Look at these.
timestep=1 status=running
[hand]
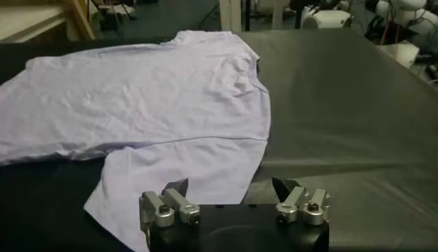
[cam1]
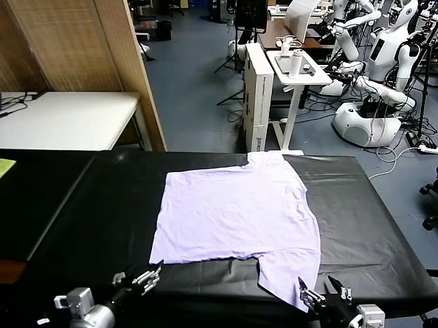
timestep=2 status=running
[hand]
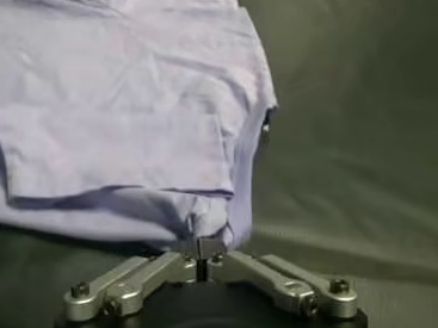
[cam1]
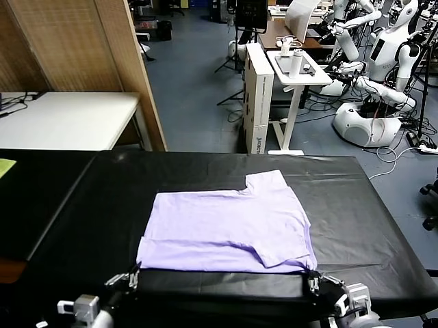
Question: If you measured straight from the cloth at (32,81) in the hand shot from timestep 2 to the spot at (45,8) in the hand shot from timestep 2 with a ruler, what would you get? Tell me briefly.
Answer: roughly 13.1 centimeters

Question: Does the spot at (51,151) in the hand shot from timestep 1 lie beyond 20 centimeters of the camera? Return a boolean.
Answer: true

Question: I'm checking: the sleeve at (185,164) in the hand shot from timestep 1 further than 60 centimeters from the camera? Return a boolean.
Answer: false

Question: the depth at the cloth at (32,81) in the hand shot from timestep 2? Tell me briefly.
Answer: Looks like 33.3 centimeters.

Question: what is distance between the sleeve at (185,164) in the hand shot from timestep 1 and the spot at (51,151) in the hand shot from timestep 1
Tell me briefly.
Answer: That's roughly 19.5 centimeters.

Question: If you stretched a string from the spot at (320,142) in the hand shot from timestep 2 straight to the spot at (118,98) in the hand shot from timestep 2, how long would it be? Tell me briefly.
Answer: roughly 17.8 centimeters

